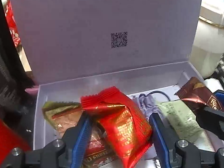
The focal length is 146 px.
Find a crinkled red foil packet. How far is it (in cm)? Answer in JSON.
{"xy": [121, 125], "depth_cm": 9.5}
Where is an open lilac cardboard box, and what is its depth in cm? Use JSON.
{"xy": [110, 80], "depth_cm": 19.5}
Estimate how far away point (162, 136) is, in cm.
8.2
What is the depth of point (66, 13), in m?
0.127
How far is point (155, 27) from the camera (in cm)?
15.8
